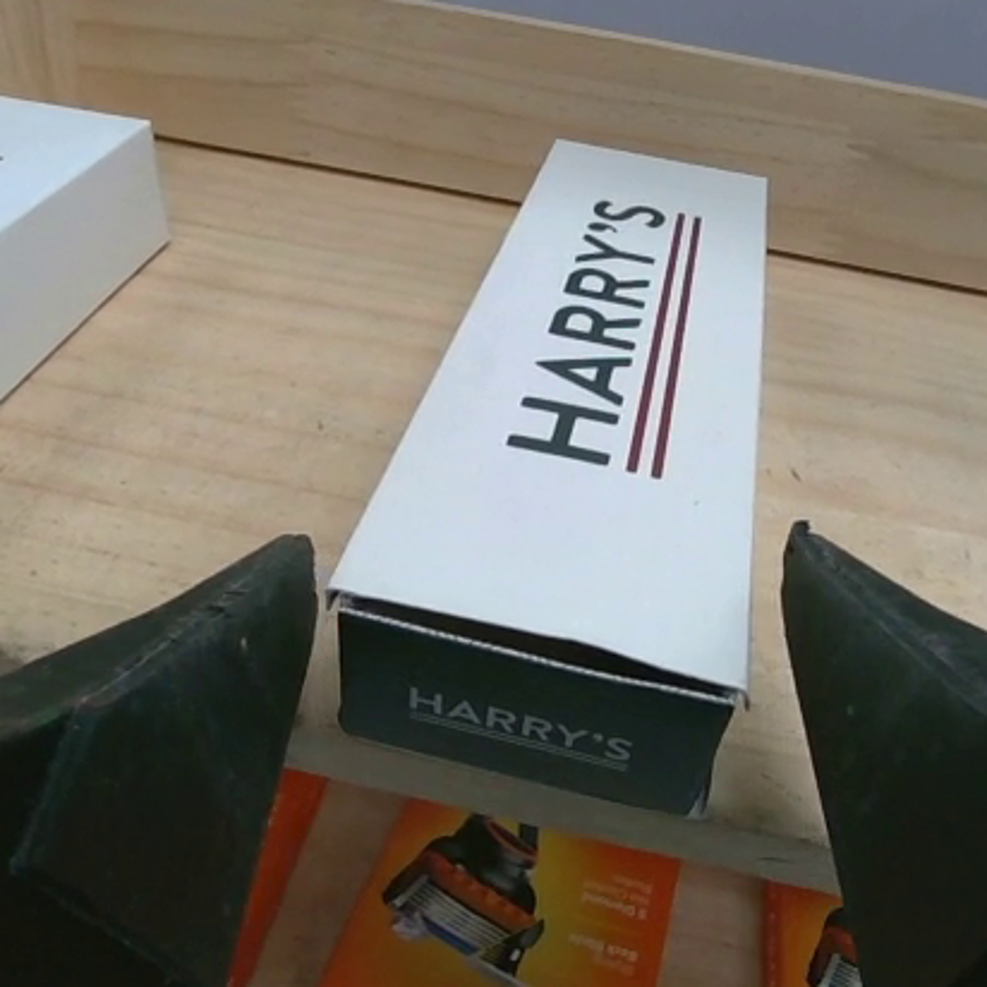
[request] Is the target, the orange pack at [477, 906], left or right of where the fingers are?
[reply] left
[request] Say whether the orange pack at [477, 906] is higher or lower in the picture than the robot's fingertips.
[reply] lower
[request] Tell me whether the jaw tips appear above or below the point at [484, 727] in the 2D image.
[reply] above
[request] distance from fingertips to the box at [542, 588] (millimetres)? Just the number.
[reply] 22
